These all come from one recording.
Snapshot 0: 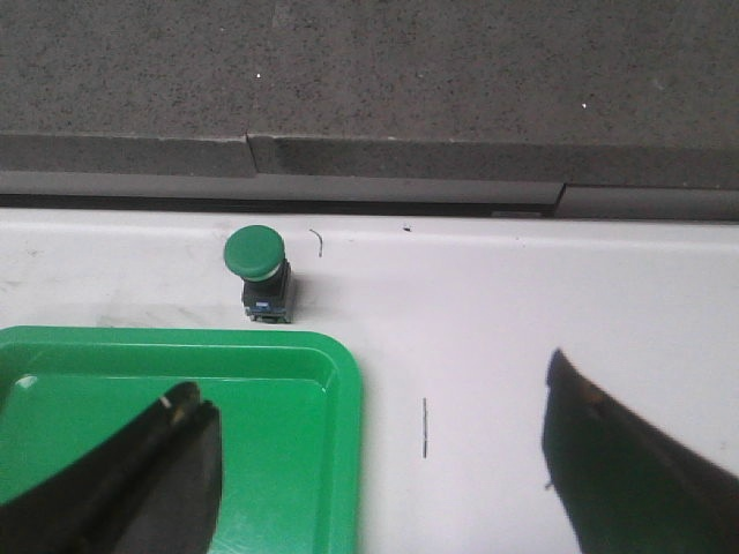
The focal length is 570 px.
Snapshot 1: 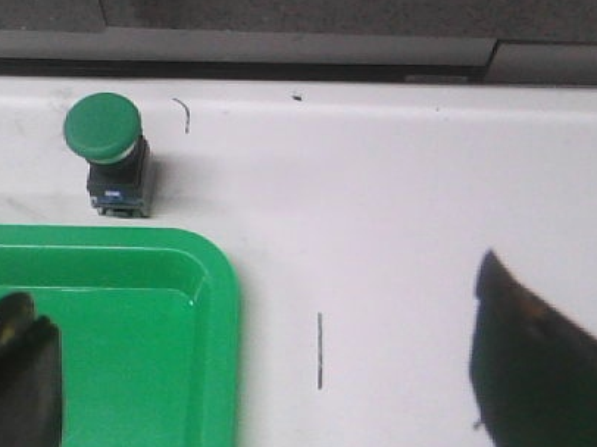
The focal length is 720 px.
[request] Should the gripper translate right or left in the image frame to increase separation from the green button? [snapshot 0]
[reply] right
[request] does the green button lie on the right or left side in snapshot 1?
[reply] left
